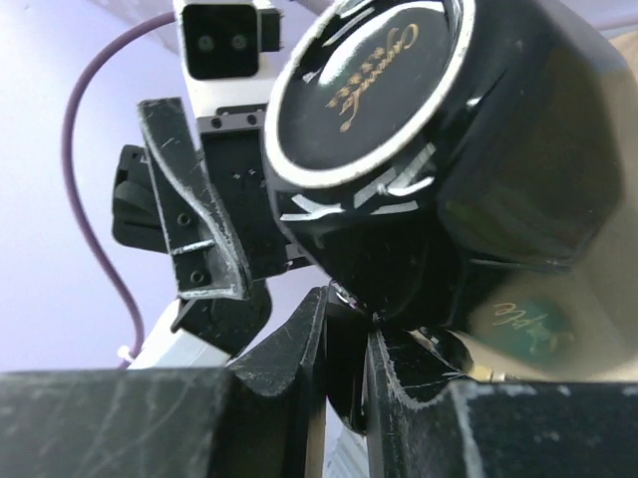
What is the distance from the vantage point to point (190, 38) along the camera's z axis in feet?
0.782

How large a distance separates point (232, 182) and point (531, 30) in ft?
0.641

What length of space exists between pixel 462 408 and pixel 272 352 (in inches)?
2.35

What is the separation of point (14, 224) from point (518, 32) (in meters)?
0.691

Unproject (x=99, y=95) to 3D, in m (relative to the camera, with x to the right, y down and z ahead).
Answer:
(-0.307, -0.202, 0.627)

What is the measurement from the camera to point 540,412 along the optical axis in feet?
0.104

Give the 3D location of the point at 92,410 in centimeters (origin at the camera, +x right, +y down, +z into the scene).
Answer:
(-1.7, 1.3, 3.4)

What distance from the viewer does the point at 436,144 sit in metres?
0.076

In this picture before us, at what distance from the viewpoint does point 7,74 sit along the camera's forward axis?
584mm

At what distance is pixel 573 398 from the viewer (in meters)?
0.032

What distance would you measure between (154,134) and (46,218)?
502mm

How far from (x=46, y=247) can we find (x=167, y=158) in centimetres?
51.6

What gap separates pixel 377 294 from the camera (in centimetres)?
10.1

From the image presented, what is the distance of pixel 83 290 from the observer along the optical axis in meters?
0.641

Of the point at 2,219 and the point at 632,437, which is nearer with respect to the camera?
the point at 632,437

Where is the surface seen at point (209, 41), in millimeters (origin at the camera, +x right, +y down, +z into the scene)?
(-60, -109, 243)

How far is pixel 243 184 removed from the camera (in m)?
0.249

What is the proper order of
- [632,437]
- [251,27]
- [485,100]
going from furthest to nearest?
[251,27] > [485,100] > [632,437]

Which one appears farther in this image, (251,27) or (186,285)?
(251,27)

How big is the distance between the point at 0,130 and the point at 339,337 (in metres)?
0.658

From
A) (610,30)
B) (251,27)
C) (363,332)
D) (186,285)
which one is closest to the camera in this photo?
(363,332)

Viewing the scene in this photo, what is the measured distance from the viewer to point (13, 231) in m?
0.605

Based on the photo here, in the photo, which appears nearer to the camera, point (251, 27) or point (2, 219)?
point (251, 27)
